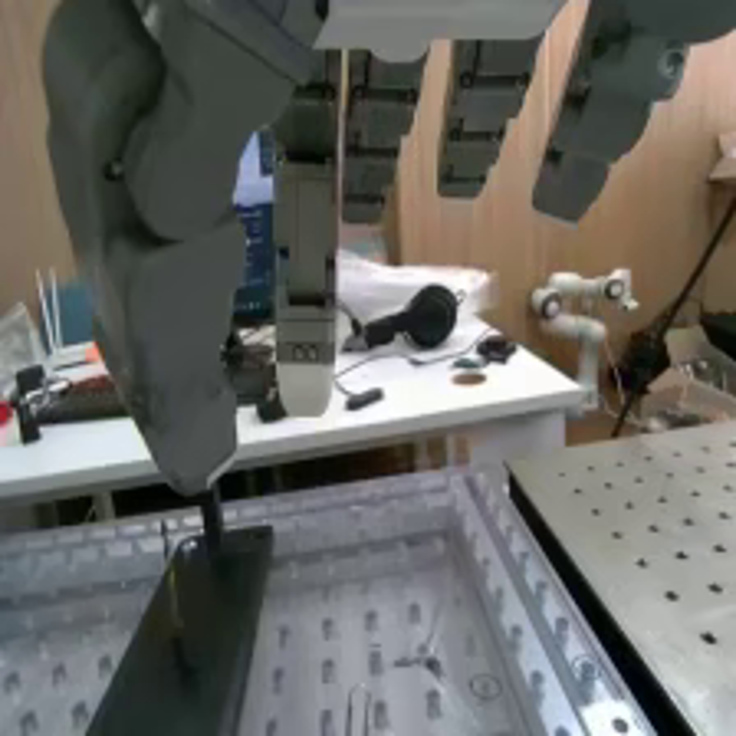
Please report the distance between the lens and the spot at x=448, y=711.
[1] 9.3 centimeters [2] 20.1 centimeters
2
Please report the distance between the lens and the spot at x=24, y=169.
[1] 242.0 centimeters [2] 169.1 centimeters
1
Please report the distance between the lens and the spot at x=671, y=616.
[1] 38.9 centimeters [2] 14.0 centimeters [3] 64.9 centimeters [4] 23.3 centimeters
4
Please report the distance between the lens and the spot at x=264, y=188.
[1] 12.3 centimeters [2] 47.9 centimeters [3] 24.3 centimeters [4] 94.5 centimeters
4
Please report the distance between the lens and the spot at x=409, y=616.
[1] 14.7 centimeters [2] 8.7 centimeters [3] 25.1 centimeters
3
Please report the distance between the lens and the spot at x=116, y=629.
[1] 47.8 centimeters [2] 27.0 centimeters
2
